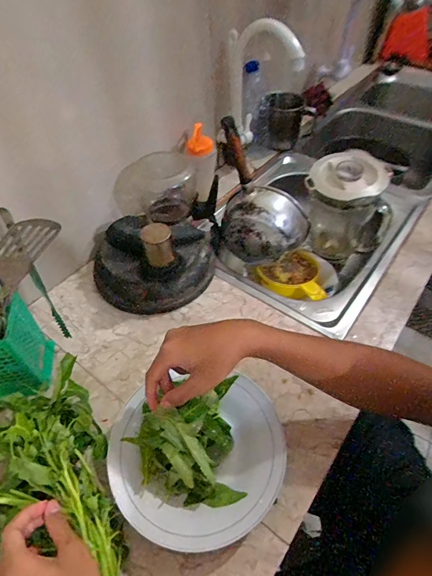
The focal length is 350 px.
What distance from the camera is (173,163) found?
63.2 centimetres

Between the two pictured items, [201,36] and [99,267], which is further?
[201,36]

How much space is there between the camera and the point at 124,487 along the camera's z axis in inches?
16.72

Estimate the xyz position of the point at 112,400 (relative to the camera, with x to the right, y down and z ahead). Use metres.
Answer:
(-0.156, 0.170, 0.535)

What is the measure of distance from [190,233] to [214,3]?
17.47 inches

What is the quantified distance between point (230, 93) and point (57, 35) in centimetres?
36.7

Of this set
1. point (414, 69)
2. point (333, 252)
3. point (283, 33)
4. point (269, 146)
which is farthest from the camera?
point (414, 69)

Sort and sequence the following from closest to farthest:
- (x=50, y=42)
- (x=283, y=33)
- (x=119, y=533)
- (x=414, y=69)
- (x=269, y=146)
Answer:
1. (x=119, y=533)
2. (x=50, y=42)
3. (x=283, y=33)
4. (x=269, y=146)
5. (x=414, y=69)

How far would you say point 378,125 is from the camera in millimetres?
1175

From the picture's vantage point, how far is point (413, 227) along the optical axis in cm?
76.3

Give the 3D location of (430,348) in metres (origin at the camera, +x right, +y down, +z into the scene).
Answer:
(0.892, 0.250, 1.468)

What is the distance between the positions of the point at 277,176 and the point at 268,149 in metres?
0.086

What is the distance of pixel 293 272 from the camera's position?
0.757 meters

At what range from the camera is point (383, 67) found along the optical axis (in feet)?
4.231

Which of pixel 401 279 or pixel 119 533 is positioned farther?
pixel 401 279

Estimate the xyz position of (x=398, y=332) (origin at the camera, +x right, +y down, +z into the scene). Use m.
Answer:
(0.309, 0.075, 0.598)

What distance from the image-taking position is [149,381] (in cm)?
40.0

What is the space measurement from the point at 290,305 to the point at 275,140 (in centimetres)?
51.0

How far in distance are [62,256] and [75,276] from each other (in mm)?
45

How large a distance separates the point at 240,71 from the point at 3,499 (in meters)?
0.820

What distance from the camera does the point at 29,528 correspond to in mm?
360

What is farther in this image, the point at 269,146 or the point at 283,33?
the point at 269,146

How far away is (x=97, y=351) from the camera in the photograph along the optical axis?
589 millimetres
